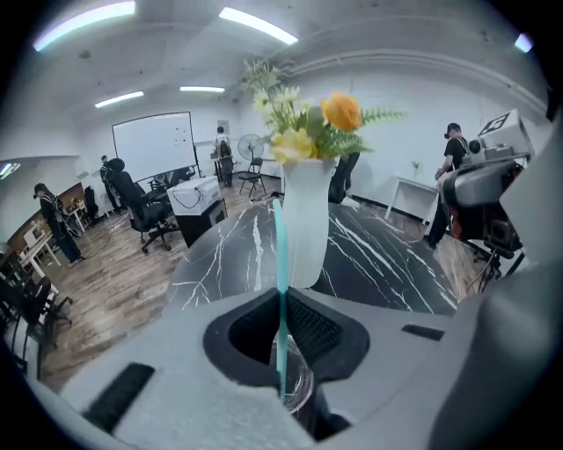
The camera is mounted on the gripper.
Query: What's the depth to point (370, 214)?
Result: About 55.7 centimeters.
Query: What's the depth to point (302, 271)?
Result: About 23.0 centimeters.
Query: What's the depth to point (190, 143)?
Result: About 170.6 centimeters.
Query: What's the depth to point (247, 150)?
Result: About 370.8 centimeters.
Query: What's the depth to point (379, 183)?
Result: About 226.6 centimeters.
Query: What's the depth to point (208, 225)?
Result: About 111.6 centimeters.
